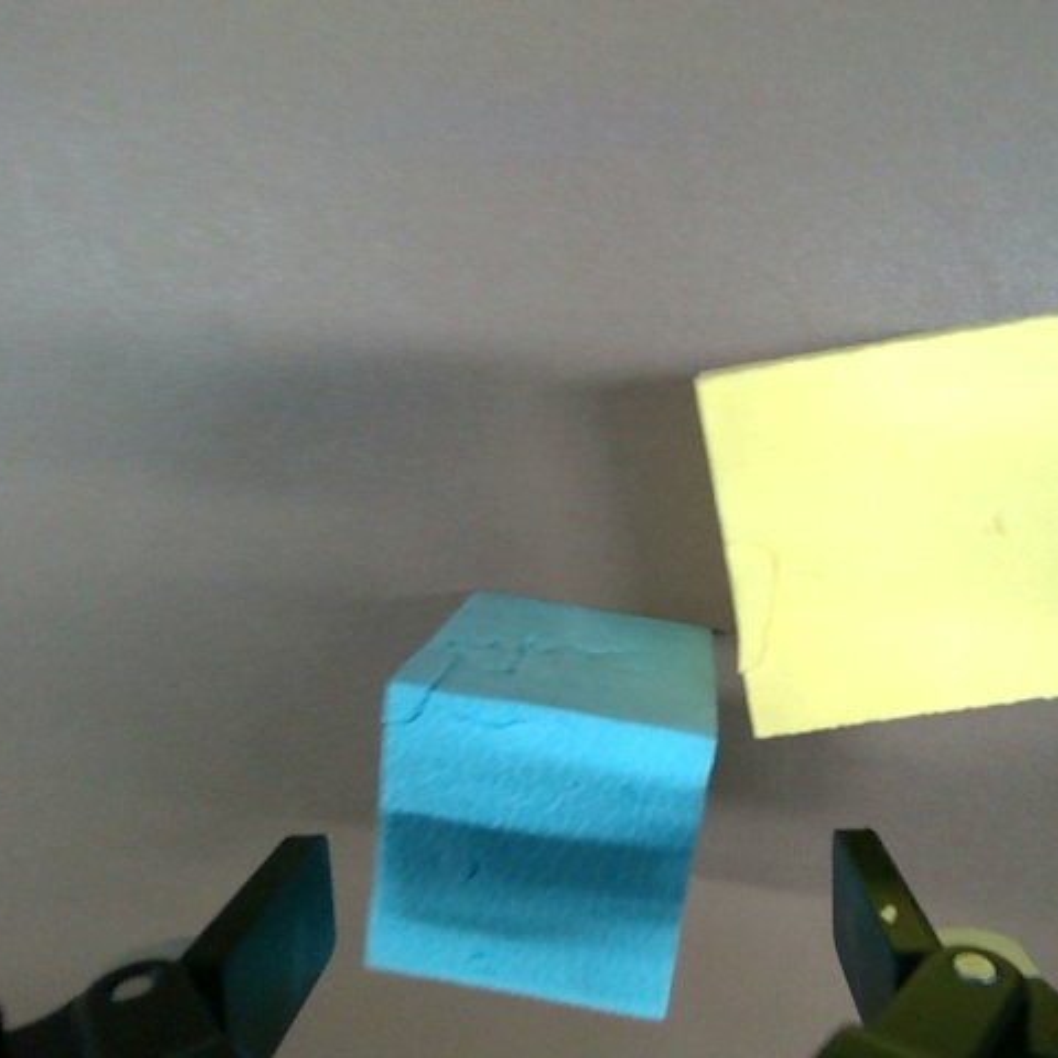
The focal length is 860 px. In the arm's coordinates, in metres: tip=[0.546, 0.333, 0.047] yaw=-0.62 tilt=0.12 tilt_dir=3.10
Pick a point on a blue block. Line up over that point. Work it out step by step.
Blue block: at (547, 805)
Going straight down, the gripper lands at: (583, 842)
Error right in the image ≈ -0.004 m
Error up in the image ≈ 0.013 m
Image right, in the arm's axes = (cos(yaw), sin(yaw)) = (cos(-0.62), sin(-0.62)) = (0.814, -0.581)
Image up, in the arm's axes = (-sin(yaw), cos(yaw)) = (0.581, 0.814)
Move = error right × image right + error up × image up = -0.004 × (0.814, -0.581) + 0.013 × (0.581, 0.814) = (0.004, 0.013) m
Goal = tip + move = (0.546, 0.333) + (0.004, 0.013) = (0.550, 0.346) m
Length of the move = √(0.004² + 0.013²) = 0.014 m
Already lined up (within 0.02 m)? 0.014 < 0.02, so yes
